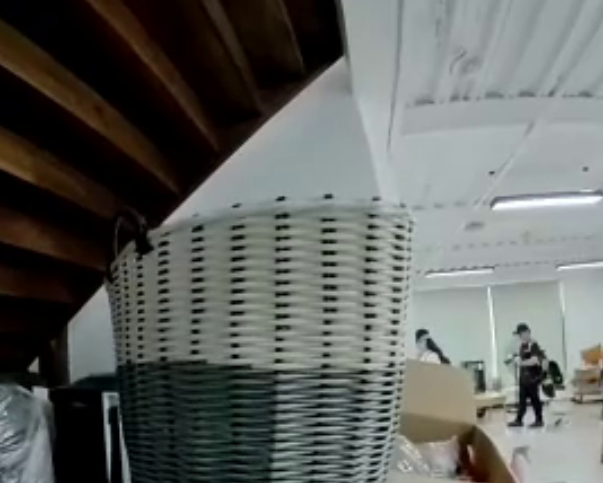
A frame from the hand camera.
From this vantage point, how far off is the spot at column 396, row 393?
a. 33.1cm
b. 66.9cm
a.
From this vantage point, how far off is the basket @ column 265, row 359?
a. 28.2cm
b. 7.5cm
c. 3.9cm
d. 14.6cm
a.
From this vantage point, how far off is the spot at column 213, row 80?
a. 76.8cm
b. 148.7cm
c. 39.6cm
b.
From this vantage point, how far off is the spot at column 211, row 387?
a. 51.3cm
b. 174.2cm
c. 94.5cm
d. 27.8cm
d.
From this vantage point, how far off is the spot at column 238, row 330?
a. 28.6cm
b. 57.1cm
a.
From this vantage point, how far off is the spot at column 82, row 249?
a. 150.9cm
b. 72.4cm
a.
